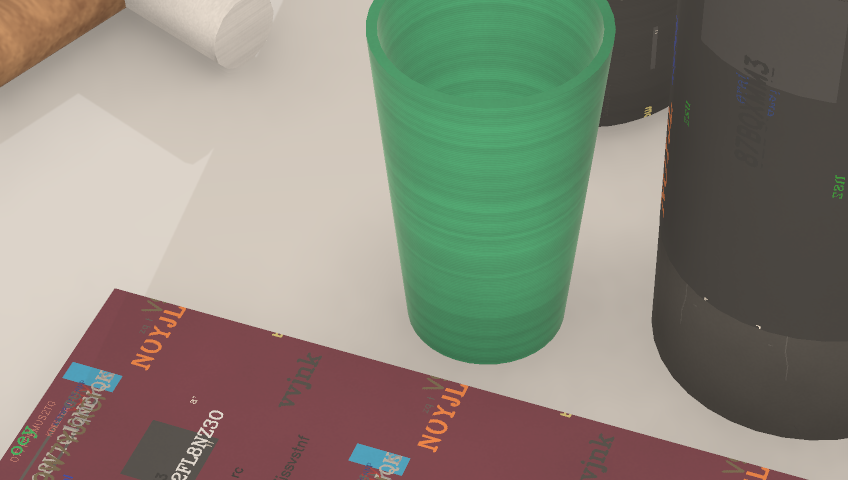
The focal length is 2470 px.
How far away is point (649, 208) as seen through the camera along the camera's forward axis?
756 millimetres

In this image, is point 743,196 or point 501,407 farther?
point 501,407

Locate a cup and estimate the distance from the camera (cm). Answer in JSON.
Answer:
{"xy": [488, 160], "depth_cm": 64.4}

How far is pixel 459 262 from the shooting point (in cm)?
67.7

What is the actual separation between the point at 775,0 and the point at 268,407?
18.7 cm

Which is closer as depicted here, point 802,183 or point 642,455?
point 802,183

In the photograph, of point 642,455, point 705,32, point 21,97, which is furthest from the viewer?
point 21,97

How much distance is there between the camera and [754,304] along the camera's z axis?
659 millimetres

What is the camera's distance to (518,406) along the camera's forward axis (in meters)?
0.680

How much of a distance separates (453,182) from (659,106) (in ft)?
0.473

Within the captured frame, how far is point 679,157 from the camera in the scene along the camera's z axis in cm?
65.6

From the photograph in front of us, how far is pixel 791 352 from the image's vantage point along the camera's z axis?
2.183 feet

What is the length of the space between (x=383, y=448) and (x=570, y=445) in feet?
0.167

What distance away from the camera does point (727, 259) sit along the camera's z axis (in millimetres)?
655

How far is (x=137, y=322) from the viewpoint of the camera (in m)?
0.704

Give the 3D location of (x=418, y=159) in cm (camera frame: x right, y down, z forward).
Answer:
(-0.1, -2.1, 65.3)

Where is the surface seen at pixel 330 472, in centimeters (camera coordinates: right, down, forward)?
(-2.5, 6.3, 66.4)
